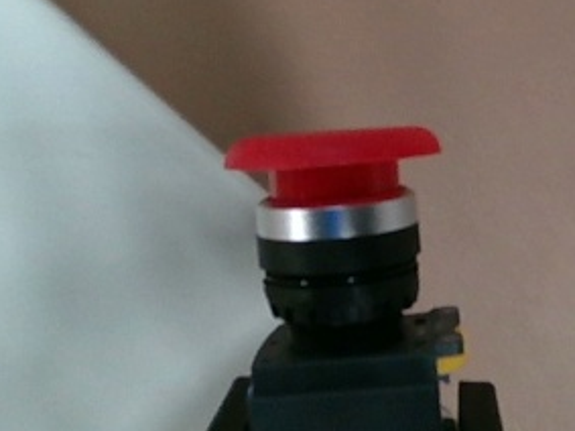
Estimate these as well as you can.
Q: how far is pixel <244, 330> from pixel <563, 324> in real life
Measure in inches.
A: ~7.9 in
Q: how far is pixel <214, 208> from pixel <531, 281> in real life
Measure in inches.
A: ~7.9 in
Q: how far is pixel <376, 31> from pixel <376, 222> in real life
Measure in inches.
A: ~11.7 in
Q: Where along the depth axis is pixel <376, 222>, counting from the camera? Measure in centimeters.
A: ~14.0 cm
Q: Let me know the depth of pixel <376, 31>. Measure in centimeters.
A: ~41.7 cm
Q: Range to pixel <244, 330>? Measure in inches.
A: ~11.3 in
